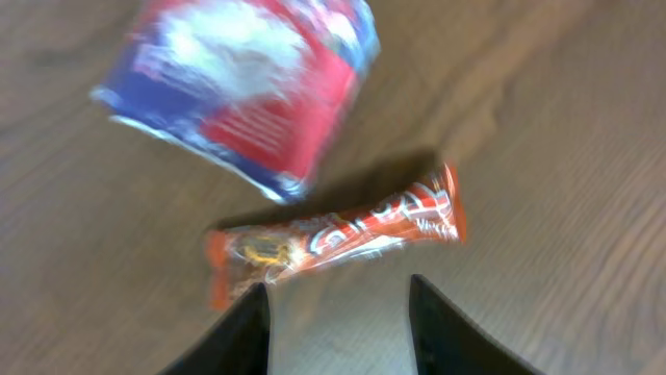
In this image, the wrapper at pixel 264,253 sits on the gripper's left.
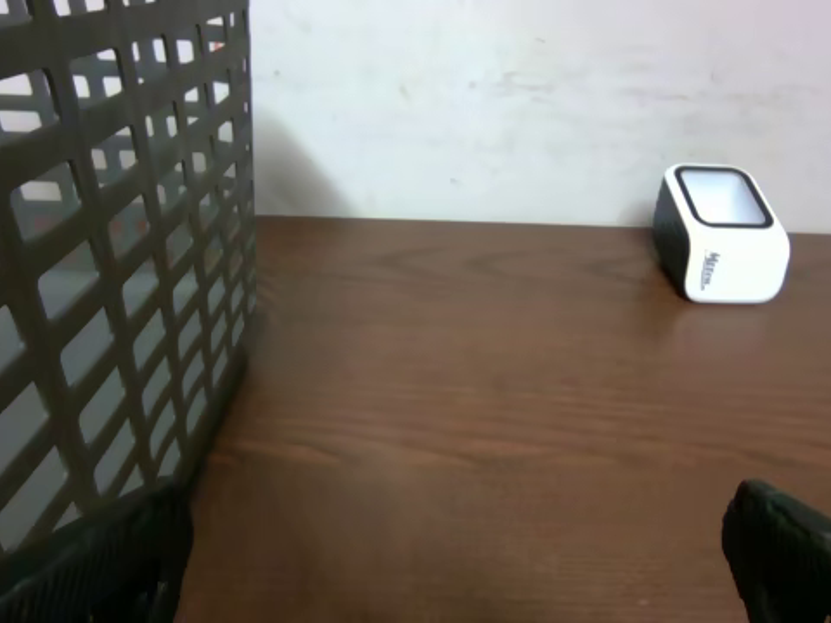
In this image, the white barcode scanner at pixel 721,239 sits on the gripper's right.
